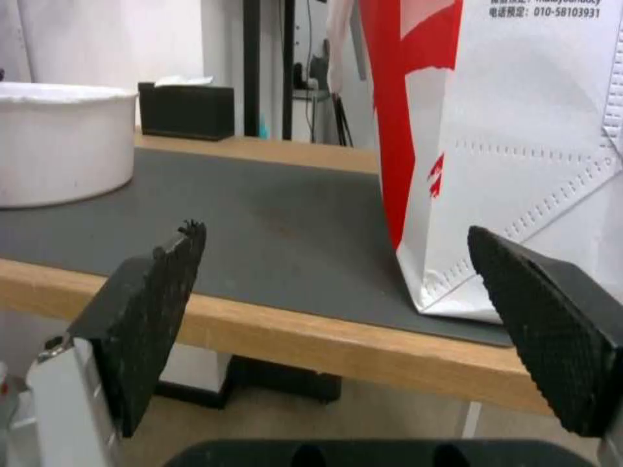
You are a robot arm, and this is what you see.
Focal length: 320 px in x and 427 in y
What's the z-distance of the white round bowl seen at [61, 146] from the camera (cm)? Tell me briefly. It's about 35.7 centimeters away.
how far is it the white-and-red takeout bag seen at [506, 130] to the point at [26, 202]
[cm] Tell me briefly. Best guess: 49.5 centimeters.
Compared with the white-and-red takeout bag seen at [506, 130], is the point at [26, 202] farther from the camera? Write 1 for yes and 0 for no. 1
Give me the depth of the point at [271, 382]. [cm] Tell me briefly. Somewhere near 132.8 centimeters.
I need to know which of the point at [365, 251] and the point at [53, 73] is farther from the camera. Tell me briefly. Looks like the point at [53, 73].
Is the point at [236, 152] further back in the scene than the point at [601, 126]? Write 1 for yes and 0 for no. 1
